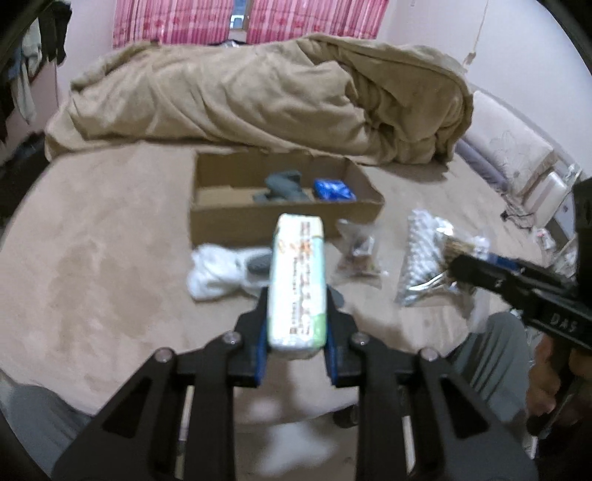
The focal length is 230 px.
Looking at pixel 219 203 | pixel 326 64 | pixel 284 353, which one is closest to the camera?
pixel 284 353

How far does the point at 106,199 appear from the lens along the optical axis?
27.5cm

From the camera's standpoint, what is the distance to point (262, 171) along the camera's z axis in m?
0.337

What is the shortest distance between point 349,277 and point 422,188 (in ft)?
1.342

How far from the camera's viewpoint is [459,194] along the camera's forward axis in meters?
0.598

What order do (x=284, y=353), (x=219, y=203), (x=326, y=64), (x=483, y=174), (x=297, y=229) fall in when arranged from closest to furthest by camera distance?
(x=284, y=353) < (x=297, y=229) < (x=219, y=203) < (x=326, y=64) < (x=483, y=174)

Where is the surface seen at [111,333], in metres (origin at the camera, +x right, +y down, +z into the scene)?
(-0.194, 0.100, 0.168)

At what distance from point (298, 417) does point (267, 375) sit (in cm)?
5.9

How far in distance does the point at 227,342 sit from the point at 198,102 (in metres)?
0.469

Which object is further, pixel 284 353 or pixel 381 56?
pixel 381 56

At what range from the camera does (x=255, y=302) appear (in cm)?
23.8

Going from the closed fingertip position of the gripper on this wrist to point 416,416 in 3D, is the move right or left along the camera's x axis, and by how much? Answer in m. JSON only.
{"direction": "right", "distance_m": 0.038}

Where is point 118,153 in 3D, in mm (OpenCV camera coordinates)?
(-389, -191, 364)

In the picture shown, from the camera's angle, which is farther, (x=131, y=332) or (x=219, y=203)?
(x=219, y=203)

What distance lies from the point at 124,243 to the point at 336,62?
0.570m

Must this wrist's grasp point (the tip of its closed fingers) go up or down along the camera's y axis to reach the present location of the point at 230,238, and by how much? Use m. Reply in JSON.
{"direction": "up", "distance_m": 0.037}

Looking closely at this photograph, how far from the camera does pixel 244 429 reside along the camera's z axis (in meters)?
0.164

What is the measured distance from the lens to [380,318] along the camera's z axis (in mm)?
258

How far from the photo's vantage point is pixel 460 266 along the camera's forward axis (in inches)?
5.01

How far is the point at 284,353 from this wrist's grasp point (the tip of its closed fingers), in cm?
5.3

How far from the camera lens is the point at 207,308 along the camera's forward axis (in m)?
0.219

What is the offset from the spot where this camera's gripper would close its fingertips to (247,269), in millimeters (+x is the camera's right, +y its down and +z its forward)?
(-46, -5, 89)

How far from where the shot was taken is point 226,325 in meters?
0.214

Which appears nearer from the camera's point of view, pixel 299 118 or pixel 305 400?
pixel 305 400

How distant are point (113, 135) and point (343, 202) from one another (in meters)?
0.545

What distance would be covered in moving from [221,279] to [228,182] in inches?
6.96

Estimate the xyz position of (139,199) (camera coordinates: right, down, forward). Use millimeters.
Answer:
(-240, -62, 291)
